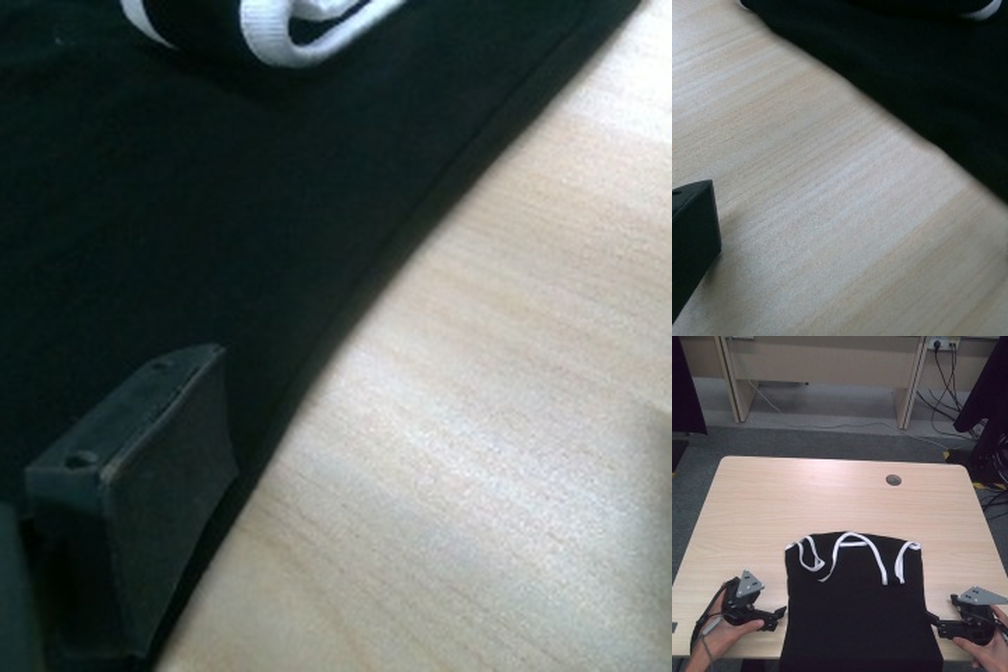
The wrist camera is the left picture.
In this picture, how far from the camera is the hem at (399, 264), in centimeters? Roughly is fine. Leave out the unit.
13
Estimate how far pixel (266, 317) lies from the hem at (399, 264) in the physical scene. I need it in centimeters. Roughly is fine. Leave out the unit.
3
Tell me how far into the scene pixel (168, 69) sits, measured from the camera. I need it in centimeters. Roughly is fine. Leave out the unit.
17
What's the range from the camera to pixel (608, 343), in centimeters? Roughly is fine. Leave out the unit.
12
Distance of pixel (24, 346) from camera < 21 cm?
yes
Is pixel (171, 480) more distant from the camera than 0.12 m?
no
